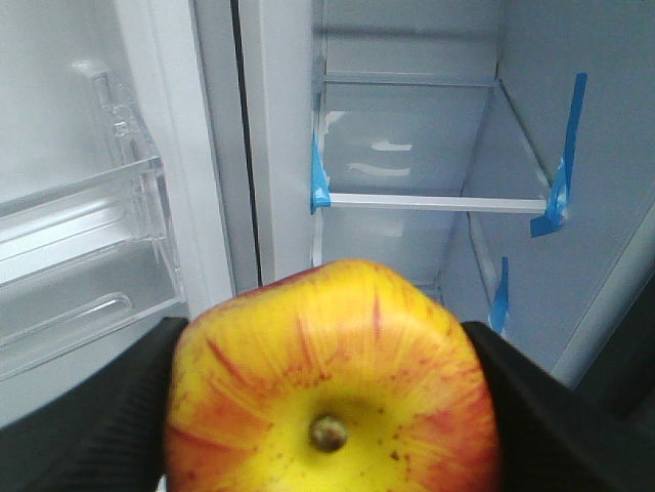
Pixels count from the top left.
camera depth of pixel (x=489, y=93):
88 cm.
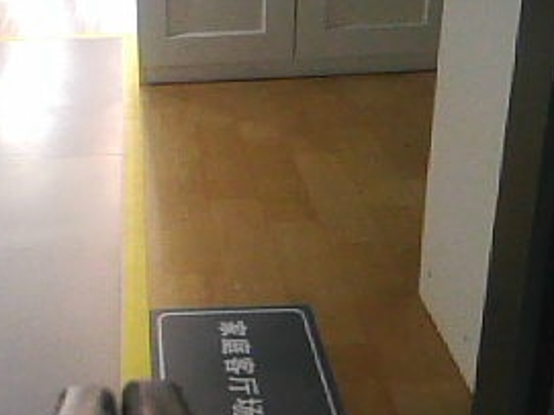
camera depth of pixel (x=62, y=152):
258 cm.
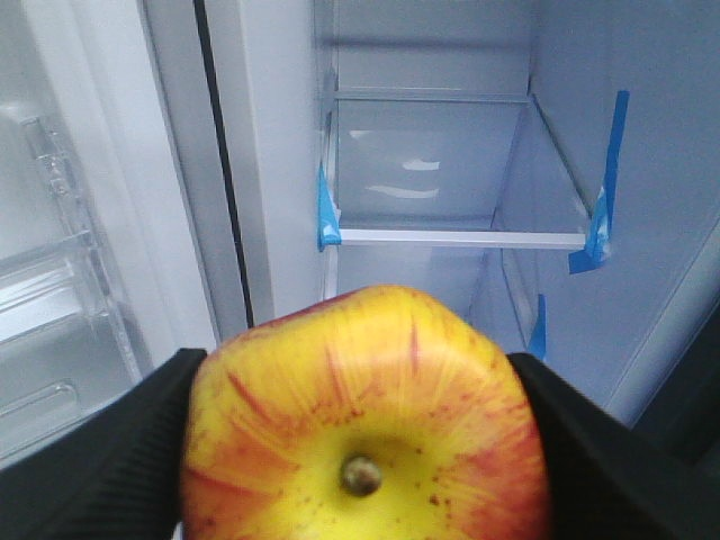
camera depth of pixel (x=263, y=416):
9 cm.
